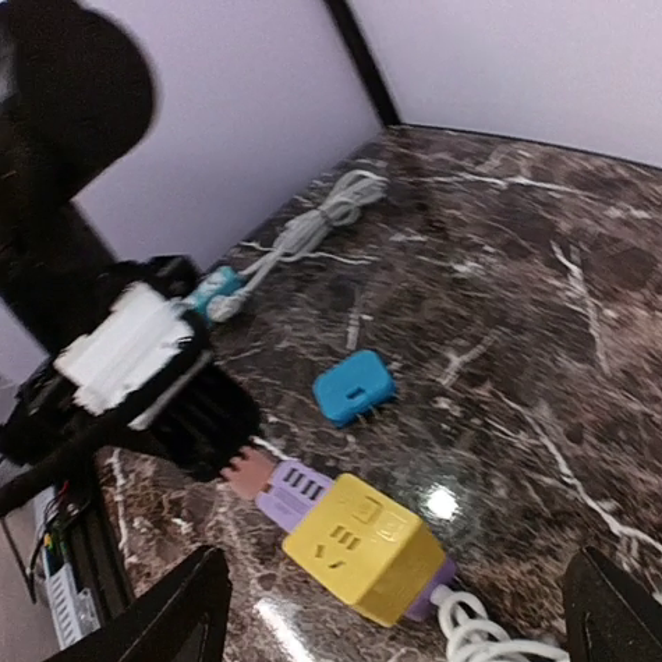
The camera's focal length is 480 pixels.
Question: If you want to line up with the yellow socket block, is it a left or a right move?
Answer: left

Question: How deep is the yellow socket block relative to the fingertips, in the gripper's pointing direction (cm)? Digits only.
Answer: 9.3

